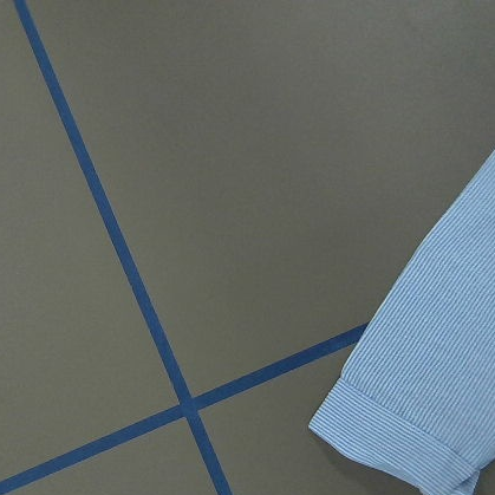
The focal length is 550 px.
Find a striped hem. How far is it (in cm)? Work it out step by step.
Location: (375, 437)
Edges: (385, 471), (413, 425)
Size in the image = sqrt((413 - 385)^2 + (471 - 425)^2) = 54 px
True size ≈ 3.7 cm
Distance from the camera = focal length * true size / size in the image = 550 * 3.7 / 54 = 37.7 cm
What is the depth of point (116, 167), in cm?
44.9
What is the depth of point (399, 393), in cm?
38.8
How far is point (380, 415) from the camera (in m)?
0.386
